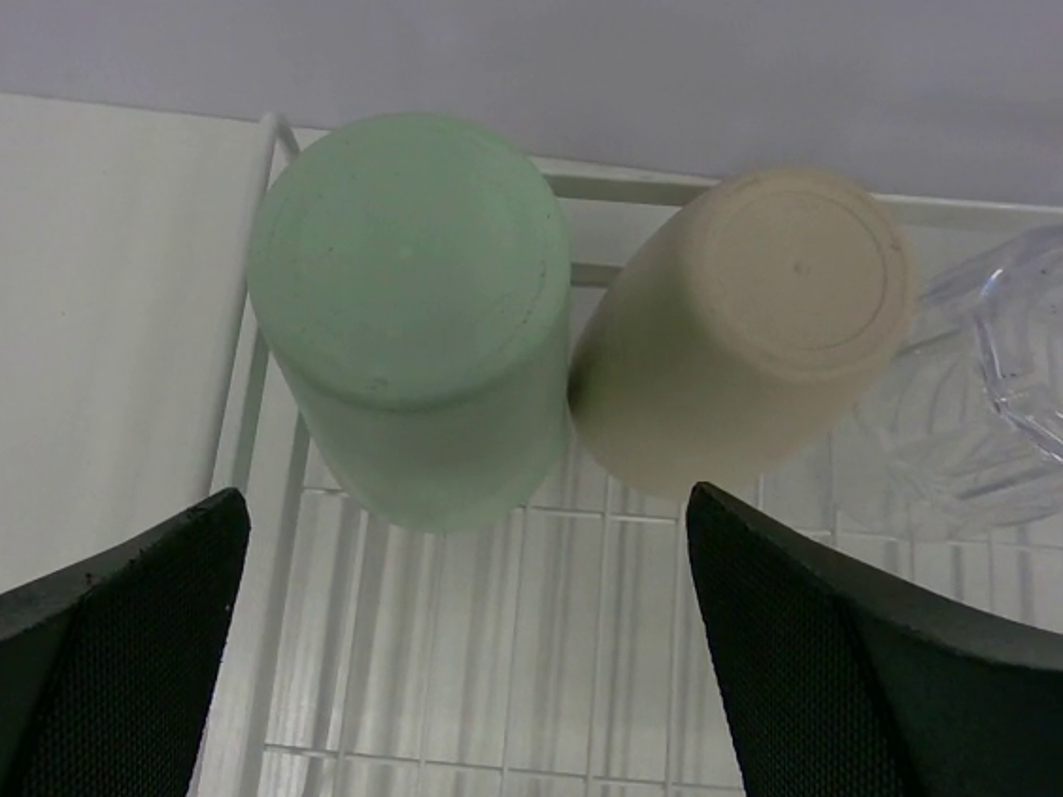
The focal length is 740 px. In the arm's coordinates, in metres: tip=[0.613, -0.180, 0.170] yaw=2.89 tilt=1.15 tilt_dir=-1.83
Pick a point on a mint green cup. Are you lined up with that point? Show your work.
Mint green cup: at (410, 263)
Where the gripper would land if it went straight down: (463, 558)
Error right in the image: about -0.009 m
Error up in the image: about 0.040 m
Image right, in the arm's axes = (cos(yaw), sin(yaw)) = (cos(2.89), sin(2.89)) = (-0.969, 0.249)
Image up, in the arm's axes = (-sin(yaw), cos(yaw)) = (-0.249, -0.969)
Move = error right * image right + error up * image up = -0.009 * (-0.969, 0.249) + 0.040 * (-0.249, -0.969) = (-0.001, -0.041) m
Goal = tip + move = (0.613, -0.180) + (-0.001, -0.041) = (0.612, -0.221) m
Distance to move = sqrt((-0.001)^2 + (-0.041)^2) = 0.041 m
Lined up (within 0.02 m)? 0.041 >= 0.02, so no
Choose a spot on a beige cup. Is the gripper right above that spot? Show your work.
Beige cup: at (763, 306)
Where the gripper would land if it went straight down: (463, 558)
Error right in the image: about 0.066 m
Error up in the image: about 0.042 m
Image right, in the arm's axes = (cos(yaw), sin(yaw)) = (cos(2.89), sin(2.89)) = (-0.969, 0.249)
Image up, in the arm's axes = (-sin(yaw), cos(yaw)) = (-0.249, -0.969)
Move = error right * image right + error up * image up = 0.066 * (-0.969, 0.249) + 0.042 * (-0.249, -0.969) = (-0.074, -0.024) m
Goal = tip + move = (0.613, -0.180) + (-0.074, -0.024) = (0.539, -0.204) m
Distance to move = sqrt((-0.074)^2 + (-0.024)^2) = 0.078 m
Lined up (within 0.02 m)? 0.078 >= 0.02, so no
